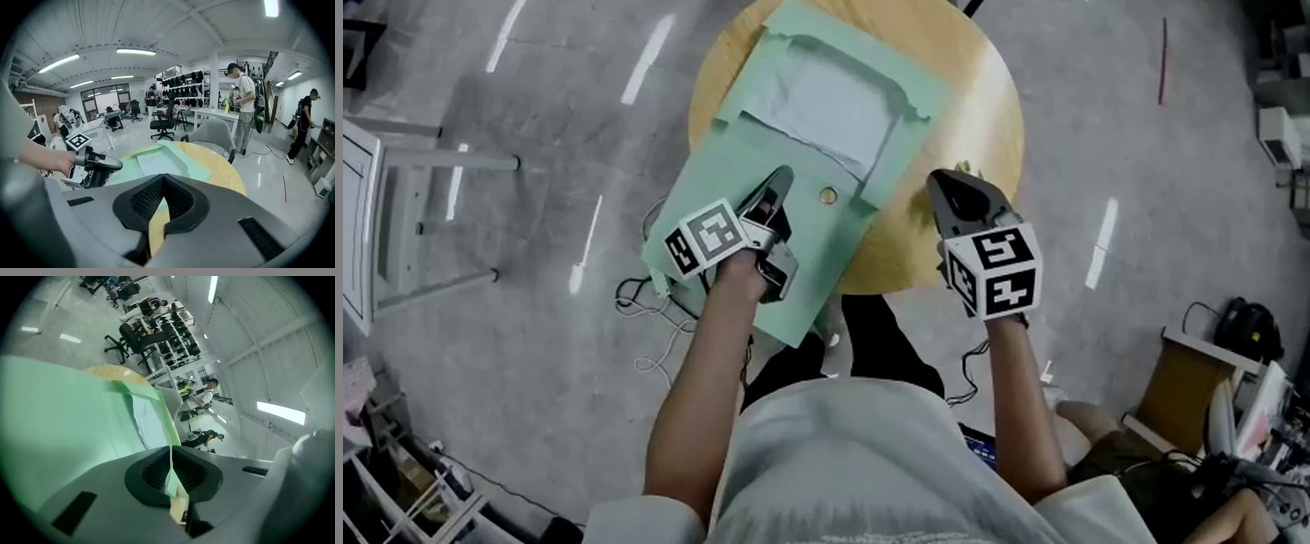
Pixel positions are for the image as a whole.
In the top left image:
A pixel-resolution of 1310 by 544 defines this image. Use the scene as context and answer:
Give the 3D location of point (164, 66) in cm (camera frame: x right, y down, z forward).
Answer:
(-9.6, -354.3, 332.1)

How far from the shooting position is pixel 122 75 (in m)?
3.499

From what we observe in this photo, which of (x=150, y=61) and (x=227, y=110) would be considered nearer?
(x=227, y=110)

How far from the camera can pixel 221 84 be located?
582.6 cm

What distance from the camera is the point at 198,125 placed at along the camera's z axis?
9.027 ft

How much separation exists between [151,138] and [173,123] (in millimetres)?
767

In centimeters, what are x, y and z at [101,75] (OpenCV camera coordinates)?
(-329.7, -306.4, 277.7)

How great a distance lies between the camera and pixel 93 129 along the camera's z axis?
97.2 centimetres

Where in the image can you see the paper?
[159, 161]

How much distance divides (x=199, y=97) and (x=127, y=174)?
257.7 cm

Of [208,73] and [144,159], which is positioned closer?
[144,159]

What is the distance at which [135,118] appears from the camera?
429.0 cm

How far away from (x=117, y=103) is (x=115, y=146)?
171.86 inches

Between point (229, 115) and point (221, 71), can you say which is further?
point (221, 71)

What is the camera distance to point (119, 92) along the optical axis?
4.621 meters

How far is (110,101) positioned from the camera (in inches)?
179.60

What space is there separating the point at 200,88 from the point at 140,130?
2.397m

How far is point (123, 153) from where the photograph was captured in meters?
1.643
